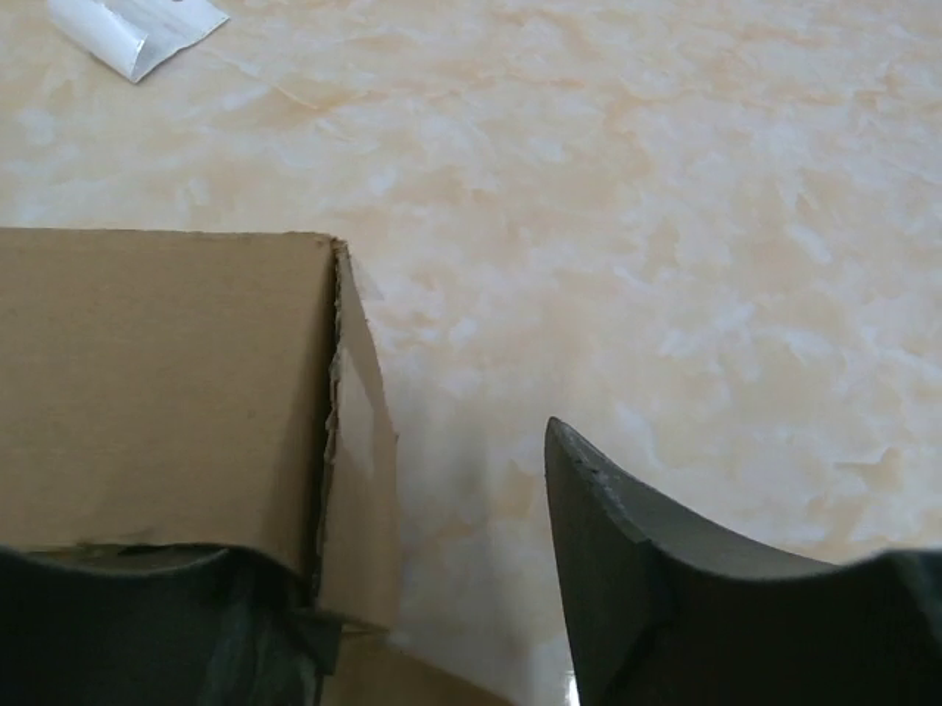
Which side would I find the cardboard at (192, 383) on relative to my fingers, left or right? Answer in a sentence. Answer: Aligning the TCP with the cardboard at (192, 383) requires a shift to the left.
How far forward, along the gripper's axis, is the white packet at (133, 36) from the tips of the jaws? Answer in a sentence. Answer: The approach depth from the fingertips to the white packet at (133, 36) is about 19.8cm.
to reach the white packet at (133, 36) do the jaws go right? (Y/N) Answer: N
